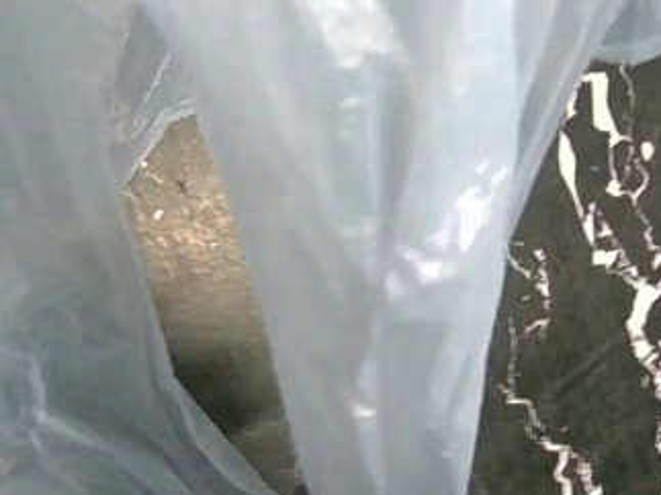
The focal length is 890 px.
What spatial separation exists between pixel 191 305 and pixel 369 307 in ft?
0.209

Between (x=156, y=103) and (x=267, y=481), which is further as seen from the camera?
(x=267, y=481)

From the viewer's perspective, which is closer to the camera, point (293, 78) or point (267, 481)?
point (293, 78)

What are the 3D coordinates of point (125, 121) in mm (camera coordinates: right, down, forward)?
(-33, -20, 153)

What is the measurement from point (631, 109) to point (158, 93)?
11.6 centimetres

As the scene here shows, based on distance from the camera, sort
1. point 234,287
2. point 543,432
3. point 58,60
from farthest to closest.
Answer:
point 543,432 > point 234,287 > point 58,60

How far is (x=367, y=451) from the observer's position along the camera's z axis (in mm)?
104

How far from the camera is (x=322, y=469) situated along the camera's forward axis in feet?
0.345

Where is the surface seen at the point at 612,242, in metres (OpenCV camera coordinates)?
(0.070, -0.001, 0.215)

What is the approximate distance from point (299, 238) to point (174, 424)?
68 millimetres

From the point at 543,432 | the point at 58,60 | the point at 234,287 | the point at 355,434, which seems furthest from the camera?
the point at 543,432

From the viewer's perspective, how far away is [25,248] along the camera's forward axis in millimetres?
149

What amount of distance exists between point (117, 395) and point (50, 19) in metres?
0.063

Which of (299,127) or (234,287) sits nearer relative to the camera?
(299,127)

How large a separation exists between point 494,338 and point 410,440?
10.1 centimetres

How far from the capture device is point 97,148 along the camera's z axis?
0.152 m

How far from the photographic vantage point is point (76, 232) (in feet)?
0.499

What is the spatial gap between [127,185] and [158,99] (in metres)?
0.015

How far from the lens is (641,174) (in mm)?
217

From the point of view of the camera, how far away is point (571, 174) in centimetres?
20.5

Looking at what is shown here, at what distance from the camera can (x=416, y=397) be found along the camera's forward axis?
10.5 cm

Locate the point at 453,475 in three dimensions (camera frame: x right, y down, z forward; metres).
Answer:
(0.015, 0.027, 0.103)

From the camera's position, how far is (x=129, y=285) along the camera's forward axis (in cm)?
15.7
